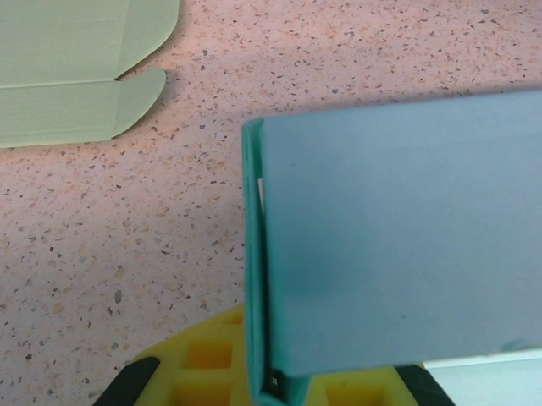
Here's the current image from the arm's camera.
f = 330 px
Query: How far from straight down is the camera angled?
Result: Approximately 22°
